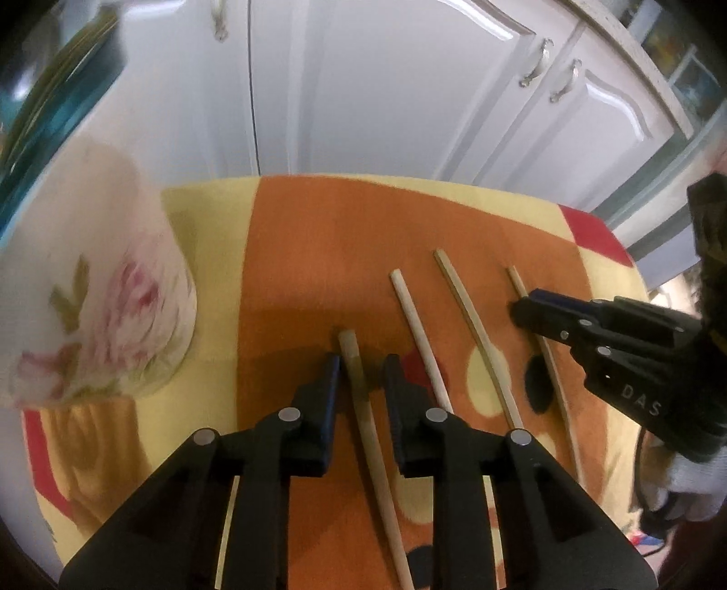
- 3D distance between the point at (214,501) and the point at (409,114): 50.1 centimetres.
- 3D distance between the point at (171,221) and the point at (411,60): 37.7 centimetres.
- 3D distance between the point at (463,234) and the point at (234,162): 47.4 centimetres.
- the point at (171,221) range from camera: 13.8 centimetres.
